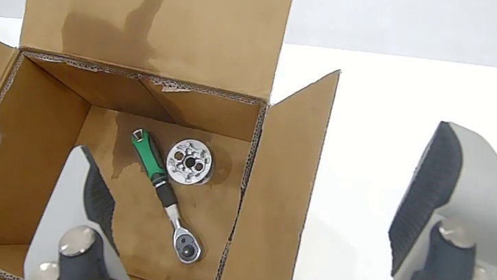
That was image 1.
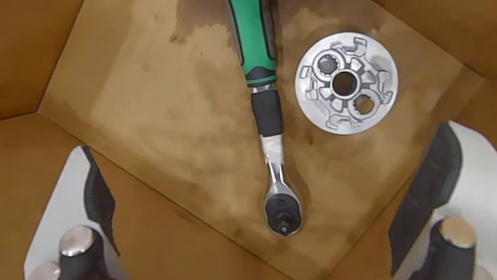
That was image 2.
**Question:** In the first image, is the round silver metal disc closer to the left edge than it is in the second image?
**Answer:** Yes.

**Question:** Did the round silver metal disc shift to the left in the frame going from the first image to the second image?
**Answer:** No.

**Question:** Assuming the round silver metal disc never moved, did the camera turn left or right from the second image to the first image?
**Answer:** Right.

